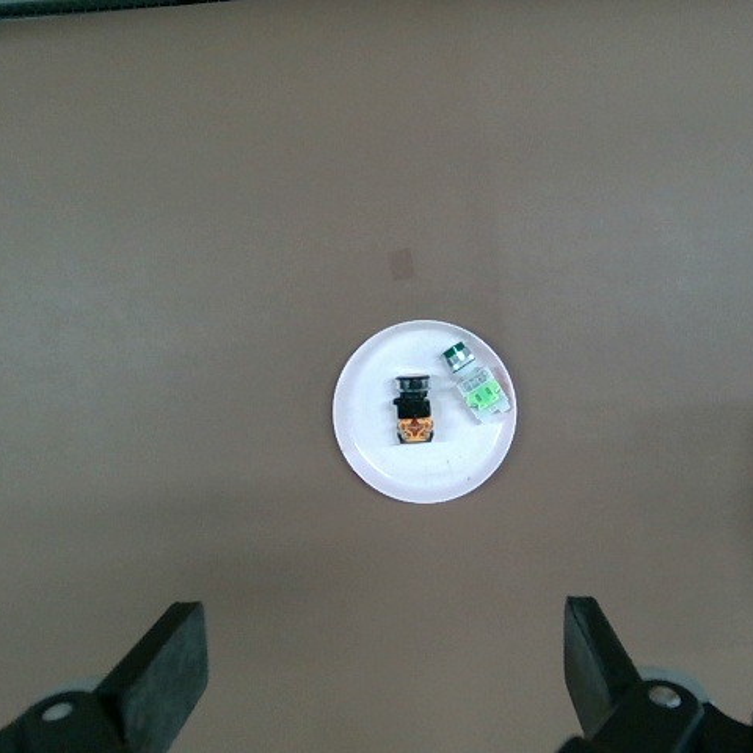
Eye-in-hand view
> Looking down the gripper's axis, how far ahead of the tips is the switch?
Approximately 44.0 centimeters
